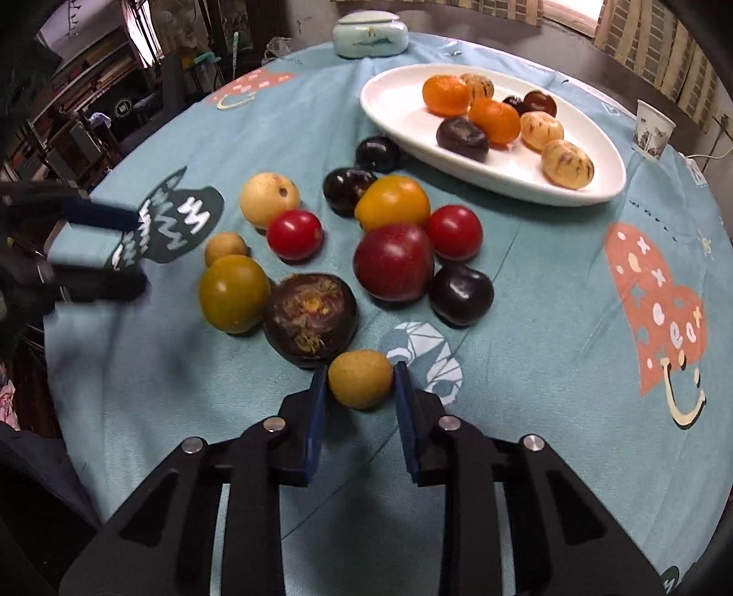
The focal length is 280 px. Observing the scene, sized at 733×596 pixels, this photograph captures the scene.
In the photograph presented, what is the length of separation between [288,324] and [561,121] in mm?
339

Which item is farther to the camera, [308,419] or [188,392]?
[188,392]

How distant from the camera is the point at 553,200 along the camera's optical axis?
13.8cm

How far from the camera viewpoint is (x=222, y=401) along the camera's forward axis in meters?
0.126

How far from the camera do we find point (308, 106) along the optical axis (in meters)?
0.261

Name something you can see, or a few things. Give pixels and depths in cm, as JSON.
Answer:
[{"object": "small tan round fruit", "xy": [360, 378], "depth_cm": 10.8}, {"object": "white oval plate", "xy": [393, 114], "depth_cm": 21.7}, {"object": "yellow-orange tomato", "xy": [233, 293], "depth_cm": 12.3}]

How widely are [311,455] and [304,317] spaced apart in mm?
62

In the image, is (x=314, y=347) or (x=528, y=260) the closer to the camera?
(x=314, y=347)

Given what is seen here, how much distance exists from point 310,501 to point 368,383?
0.210 feet

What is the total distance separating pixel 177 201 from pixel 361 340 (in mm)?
202

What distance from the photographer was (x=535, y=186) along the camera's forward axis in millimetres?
130

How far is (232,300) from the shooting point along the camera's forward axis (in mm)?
123

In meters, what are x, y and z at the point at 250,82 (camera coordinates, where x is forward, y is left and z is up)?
(0.330, 0.183, 0.352)

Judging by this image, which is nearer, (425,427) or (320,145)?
(425,427)

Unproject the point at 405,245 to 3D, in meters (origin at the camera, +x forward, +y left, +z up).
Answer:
(0.119, -0.018, 0.023)

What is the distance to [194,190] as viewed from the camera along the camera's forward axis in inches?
8.05

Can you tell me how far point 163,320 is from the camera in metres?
0.150

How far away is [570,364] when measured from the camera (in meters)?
0.119
